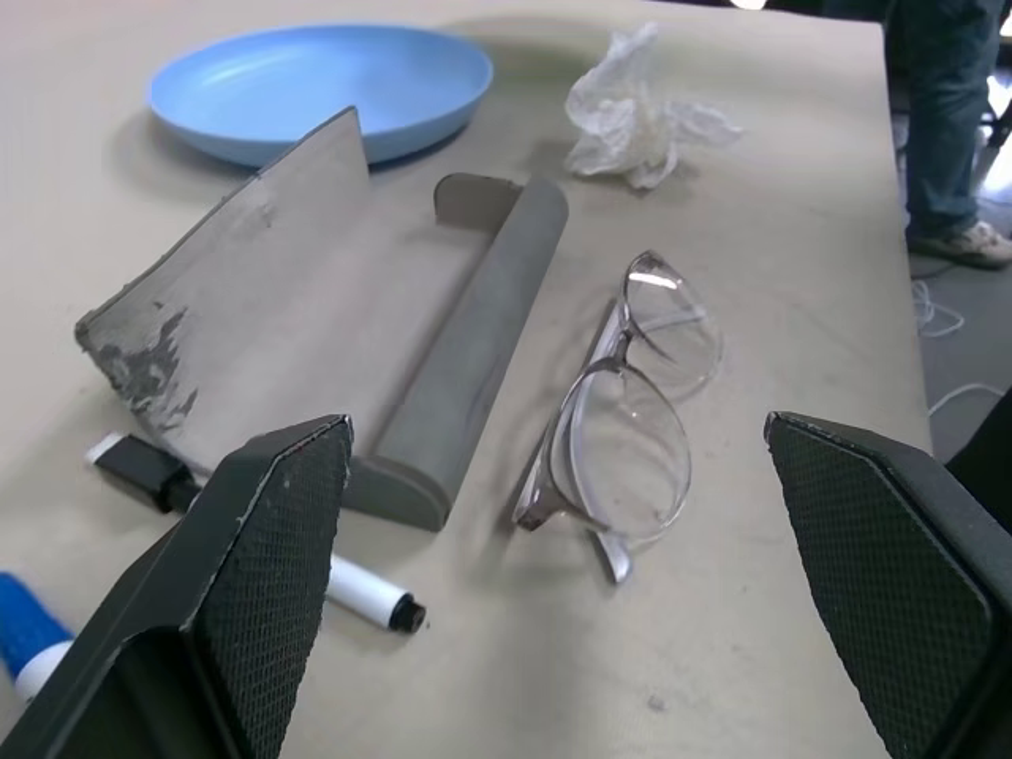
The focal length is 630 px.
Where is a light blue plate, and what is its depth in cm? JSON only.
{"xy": [241, 98], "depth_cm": 35.5}
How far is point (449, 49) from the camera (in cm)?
39.0
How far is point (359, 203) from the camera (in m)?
0.250
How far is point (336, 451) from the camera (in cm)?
9.6
